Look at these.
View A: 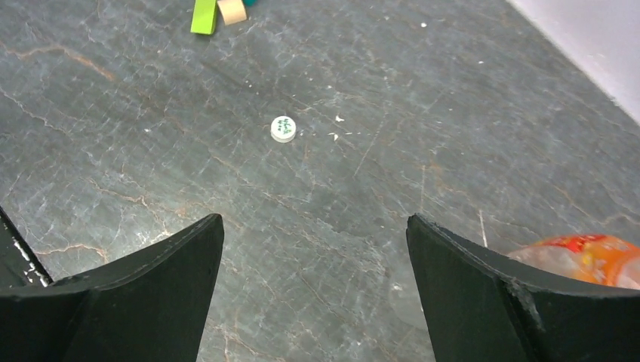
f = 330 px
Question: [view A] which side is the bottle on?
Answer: right

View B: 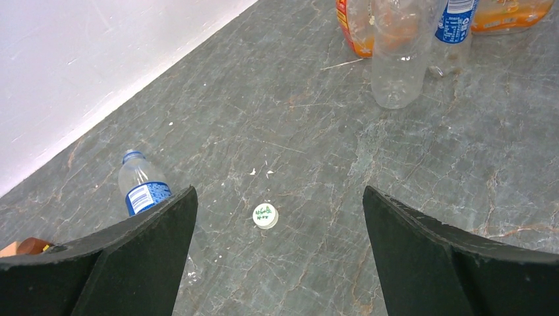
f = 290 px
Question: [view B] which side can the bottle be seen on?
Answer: right

